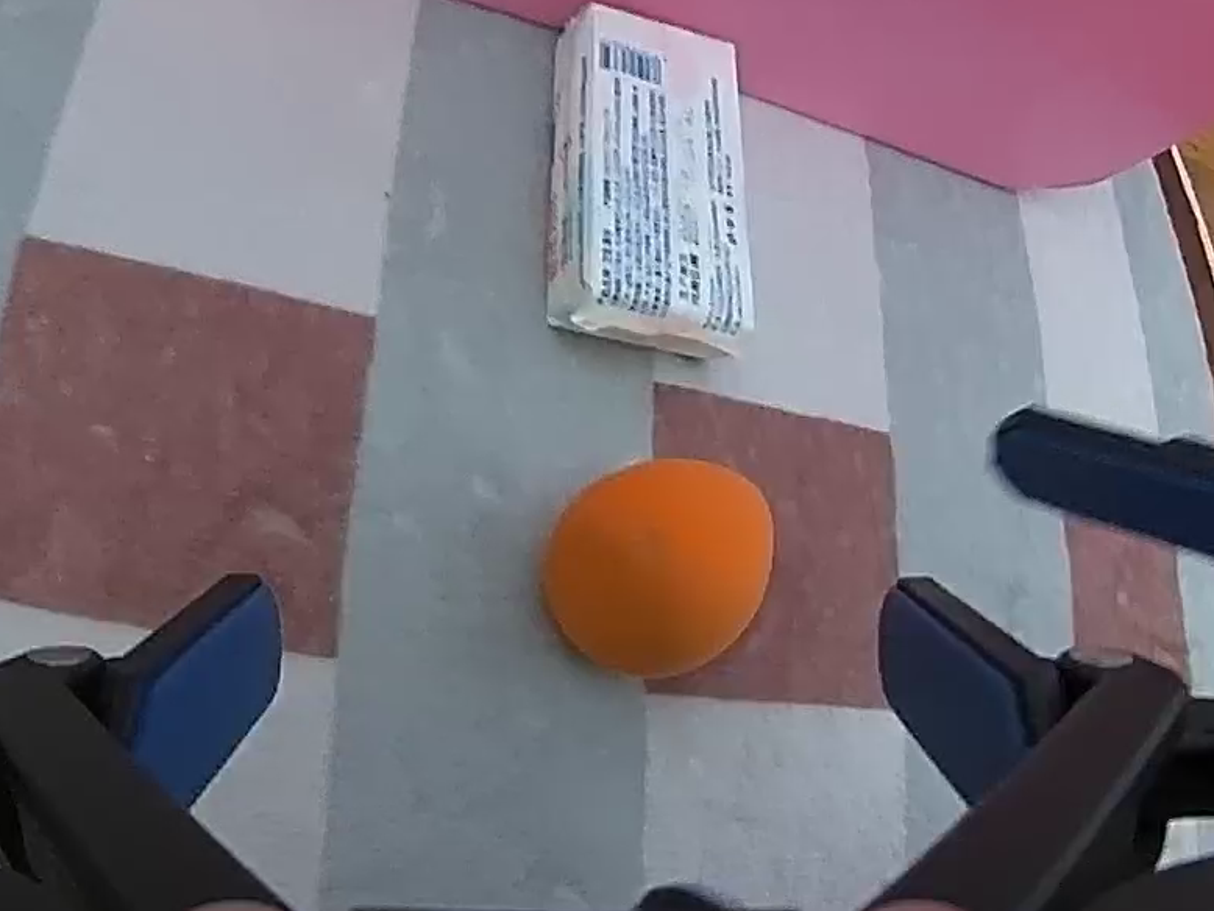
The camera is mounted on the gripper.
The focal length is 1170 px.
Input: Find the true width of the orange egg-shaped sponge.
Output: ~1.6 inches.
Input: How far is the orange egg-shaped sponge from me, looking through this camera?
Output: ~8.1 inches.
